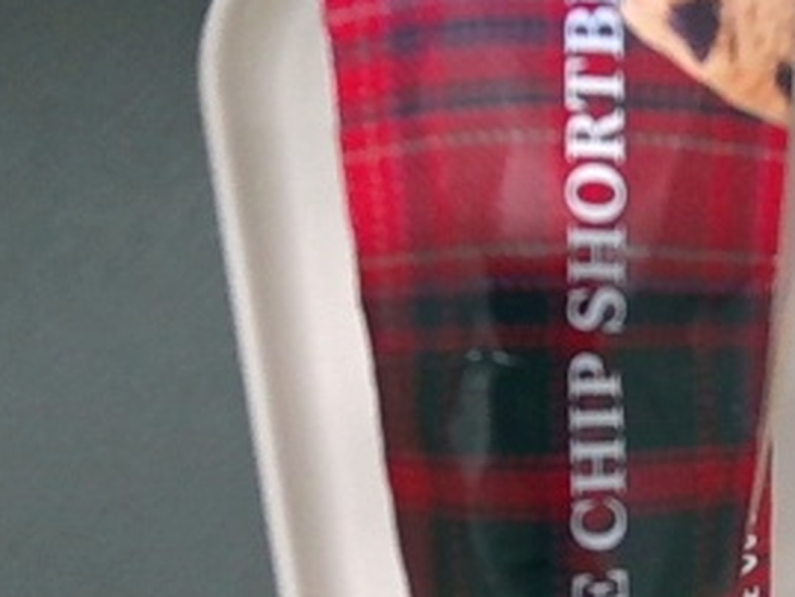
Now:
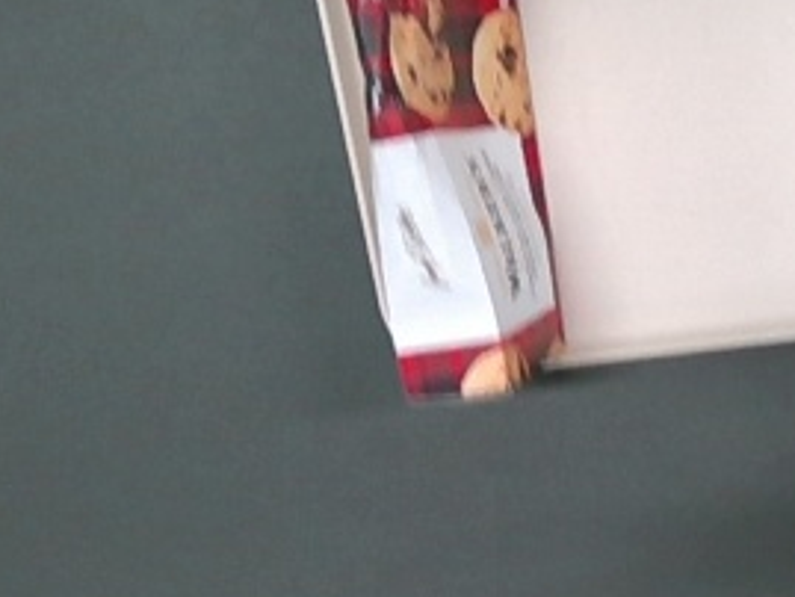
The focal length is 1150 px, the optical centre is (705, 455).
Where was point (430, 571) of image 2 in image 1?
out of view
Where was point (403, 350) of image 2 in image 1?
out of view
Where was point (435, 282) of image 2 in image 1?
out of view
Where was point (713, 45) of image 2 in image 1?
out of view
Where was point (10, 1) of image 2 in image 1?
out of view
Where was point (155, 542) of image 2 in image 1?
out of view
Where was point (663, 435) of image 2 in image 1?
out of view
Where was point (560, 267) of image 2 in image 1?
out of view
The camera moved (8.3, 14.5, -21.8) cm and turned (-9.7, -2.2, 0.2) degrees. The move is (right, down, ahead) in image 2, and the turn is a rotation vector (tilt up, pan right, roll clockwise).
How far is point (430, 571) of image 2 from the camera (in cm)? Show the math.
Match in image 1: out of view, so can't triangulate
Estimated depth: about 52.6 cm
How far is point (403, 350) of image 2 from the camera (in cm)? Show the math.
Match in image 1: out of view, so can't triangulate
Estimated depth: about 41.0 cm
